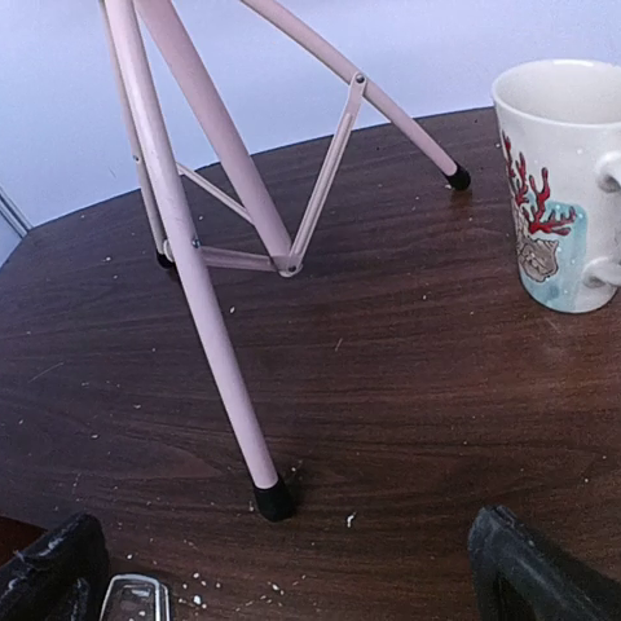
Suppose the picture were reflected as in a mirror. Where would the gripper sit relative to the white mug, right or left? right
If the robot's rightward approach in the camera view was meant to end in line with the white mug, which error did it make, overshot or stopped short? stopped short
